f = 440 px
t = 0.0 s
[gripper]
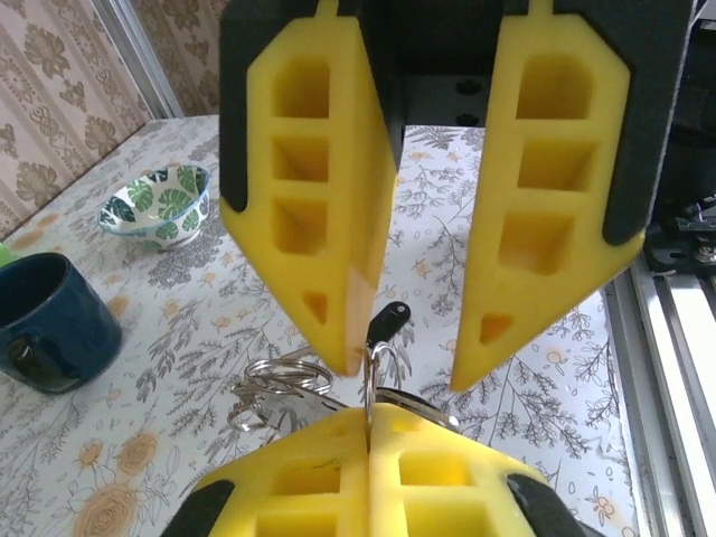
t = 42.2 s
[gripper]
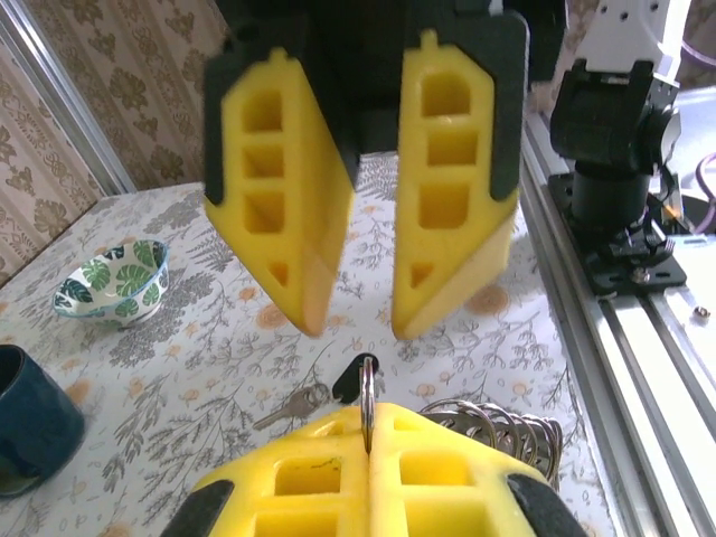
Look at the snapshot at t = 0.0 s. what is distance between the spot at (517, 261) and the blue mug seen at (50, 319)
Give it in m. roughly 0.352 m
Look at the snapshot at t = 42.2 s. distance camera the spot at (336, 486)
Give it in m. It's roughly 0.067 m from the lens.
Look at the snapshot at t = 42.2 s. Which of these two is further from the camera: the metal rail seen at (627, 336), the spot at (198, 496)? I'd go with the metal rail seen at (627, 336).
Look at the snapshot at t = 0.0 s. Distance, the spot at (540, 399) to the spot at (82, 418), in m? Approximately 0.339 m.
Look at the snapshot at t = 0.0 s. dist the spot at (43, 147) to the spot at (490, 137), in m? That's roughly 0.762 m.
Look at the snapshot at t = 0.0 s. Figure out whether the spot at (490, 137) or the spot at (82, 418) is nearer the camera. the spot at (490, 137)
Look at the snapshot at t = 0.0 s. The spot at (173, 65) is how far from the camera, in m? Somewhere near 0.777 m.
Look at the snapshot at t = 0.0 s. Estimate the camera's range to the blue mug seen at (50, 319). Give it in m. Roughly 0.316 m.
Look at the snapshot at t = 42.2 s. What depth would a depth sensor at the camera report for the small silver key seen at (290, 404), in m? The camera is 0.343 m from the small silver key seen at (290, 404).
